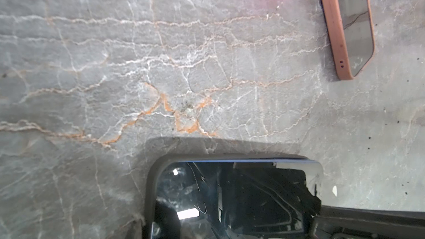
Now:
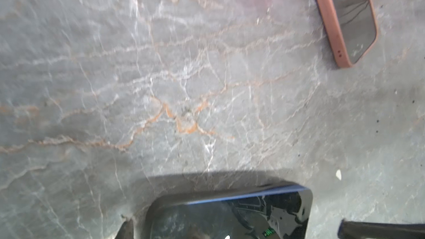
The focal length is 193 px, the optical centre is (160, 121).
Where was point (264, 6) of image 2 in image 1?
[274, 1]
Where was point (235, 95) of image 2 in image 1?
[240, 94]
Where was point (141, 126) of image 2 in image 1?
[133, 118]
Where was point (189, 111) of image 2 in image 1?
[190, 107]
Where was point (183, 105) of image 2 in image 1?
[184, 98]
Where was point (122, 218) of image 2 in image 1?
[101, 235]
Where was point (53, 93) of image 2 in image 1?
[18, 62]
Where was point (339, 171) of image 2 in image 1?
[335, 187]
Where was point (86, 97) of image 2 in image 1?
[64, 73]
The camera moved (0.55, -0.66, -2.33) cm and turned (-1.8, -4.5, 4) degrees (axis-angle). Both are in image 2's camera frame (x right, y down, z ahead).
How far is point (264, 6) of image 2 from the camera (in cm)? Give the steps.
Match in image 1: (274, 1)
Lens distortion: small, but non-square pixels can throw off triangulation
Depth by eye ≈ 16.1 cm
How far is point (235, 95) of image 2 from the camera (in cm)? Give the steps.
Match in image 1: (240, 94)
Lens distortion: small
Without the rotation = (240, 94) rotated by (1.8, 4.5, -4) degrees = (256, 80)
Shift in x = 256 - 235 = 21 px
Pixels from centre = 256 - 160 = 96 px
Depth = (focal length × move right - pixels from centre × move ahead) / shift = (193 × 0.55 - 96 × (-2.33)) / 21 = (106.15 - (-223.68)) / 21 = 329.83 / 21 = 15.7 cm
